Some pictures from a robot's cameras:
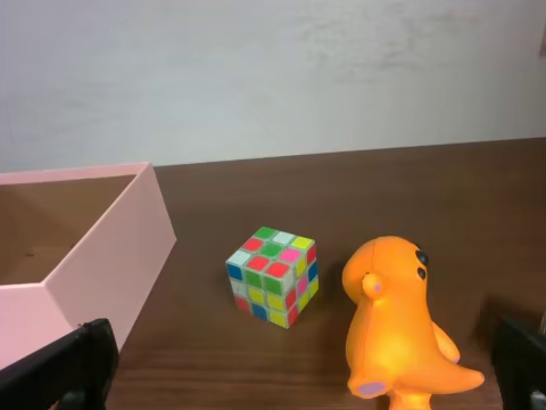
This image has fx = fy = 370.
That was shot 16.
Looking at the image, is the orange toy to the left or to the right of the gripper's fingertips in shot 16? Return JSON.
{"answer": "right"}

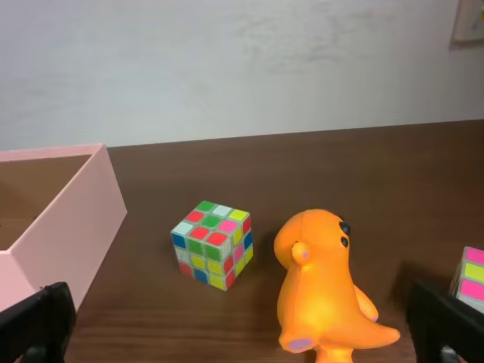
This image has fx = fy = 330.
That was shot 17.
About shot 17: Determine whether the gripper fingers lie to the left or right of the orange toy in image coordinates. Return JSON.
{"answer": "left"}

